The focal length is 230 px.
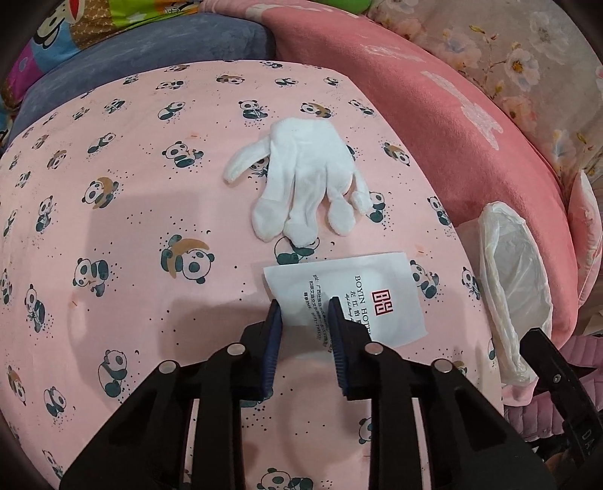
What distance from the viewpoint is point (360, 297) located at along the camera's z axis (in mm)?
141

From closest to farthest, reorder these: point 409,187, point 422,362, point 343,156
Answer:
point 422,362, point 343,156, point 409,187

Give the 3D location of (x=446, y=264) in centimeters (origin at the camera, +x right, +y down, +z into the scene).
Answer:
(12.4, 1.5, 17.9)

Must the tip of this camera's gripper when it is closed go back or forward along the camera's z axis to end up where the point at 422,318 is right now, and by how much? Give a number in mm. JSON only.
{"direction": "forward", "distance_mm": 20}

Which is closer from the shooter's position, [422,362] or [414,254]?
[422,362]

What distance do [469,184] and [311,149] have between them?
12.25 inches

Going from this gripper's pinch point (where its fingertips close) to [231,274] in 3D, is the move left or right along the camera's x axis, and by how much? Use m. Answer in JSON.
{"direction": "left", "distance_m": 0.044}

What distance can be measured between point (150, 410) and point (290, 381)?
0.082m

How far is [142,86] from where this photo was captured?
0.587 ft

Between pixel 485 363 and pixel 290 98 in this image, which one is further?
pixel 290 98

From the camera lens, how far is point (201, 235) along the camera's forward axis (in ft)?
0.439

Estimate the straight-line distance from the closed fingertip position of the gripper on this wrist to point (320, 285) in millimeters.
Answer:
16

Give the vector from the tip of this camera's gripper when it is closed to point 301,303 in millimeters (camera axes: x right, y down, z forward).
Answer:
(-3, -2, 0)

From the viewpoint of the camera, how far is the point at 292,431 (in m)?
0.101

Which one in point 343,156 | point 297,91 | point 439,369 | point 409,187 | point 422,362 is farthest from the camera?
point 297,91

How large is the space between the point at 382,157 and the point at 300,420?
232 millimetres

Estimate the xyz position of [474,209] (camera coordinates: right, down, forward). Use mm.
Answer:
(296, -67, 328)

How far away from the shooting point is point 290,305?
129 mm

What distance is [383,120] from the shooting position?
0.254 metres

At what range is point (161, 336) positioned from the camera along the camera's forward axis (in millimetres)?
104

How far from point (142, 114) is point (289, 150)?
165 mm

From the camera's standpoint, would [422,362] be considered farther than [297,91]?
No

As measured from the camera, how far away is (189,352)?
0.346 ft

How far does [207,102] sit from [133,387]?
0.810 ft

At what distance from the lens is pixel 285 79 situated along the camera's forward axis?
0.787 feet

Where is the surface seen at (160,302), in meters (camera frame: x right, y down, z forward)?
(-0.084, 0.032, 0.111)

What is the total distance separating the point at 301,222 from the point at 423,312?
0.366ft
